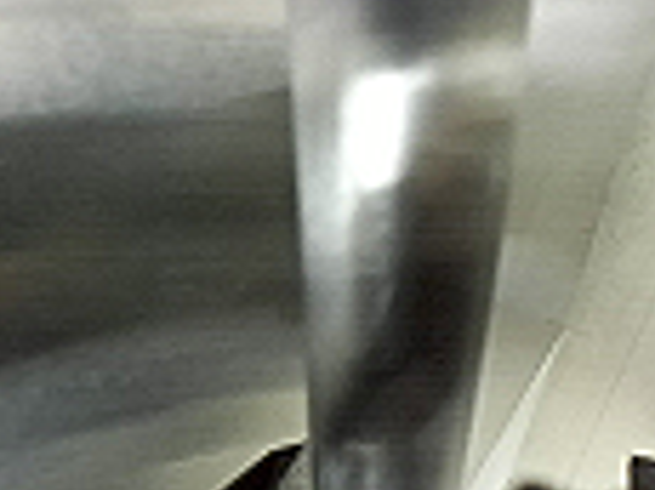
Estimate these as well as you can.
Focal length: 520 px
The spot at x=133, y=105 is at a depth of 0.106m.
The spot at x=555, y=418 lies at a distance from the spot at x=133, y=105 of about 1.026m.
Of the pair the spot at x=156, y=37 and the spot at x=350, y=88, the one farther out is the spot at x=156, y=37.
